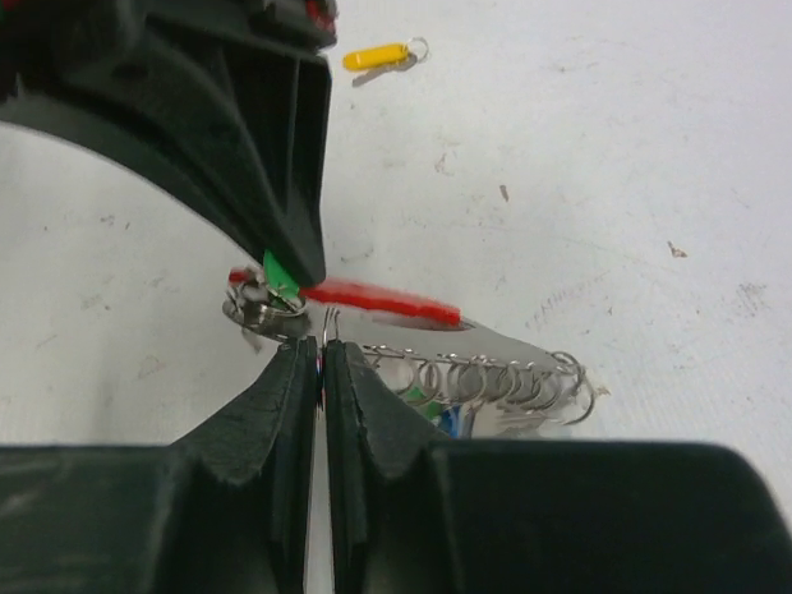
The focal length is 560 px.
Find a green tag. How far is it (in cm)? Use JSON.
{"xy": [281, 284], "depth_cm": 19.3}
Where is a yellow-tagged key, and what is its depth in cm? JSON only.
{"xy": [390, 54], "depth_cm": 40.0}
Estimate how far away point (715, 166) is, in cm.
31.0
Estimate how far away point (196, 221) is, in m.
0.331
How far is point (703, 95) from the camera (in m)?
0.345
